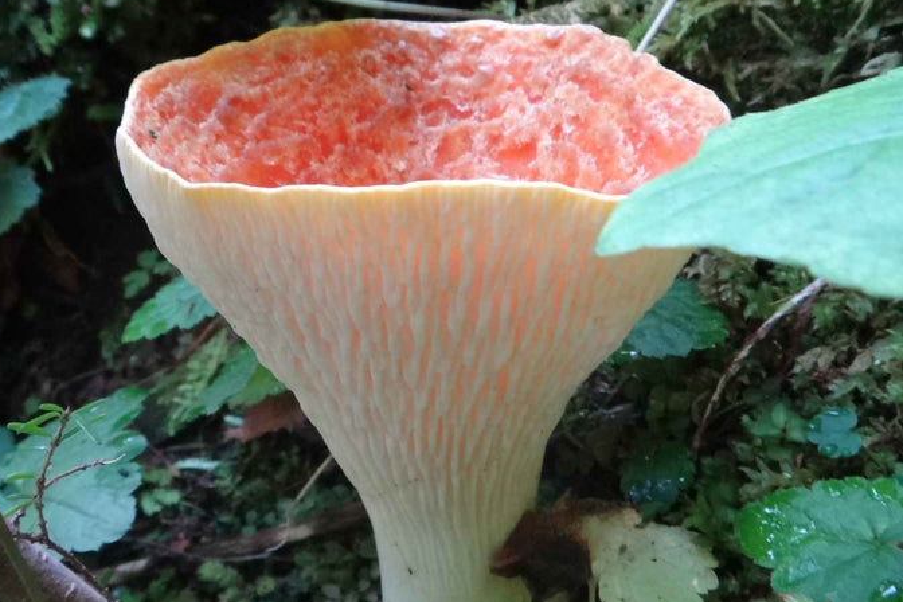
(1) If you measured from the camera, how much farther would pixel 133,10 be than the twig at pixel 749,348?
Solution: 3.7 inches
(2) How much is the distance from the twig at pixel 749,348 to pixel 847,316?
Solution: 0.9 inches
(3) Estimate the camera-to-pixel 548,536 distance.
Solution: 9.4 inches
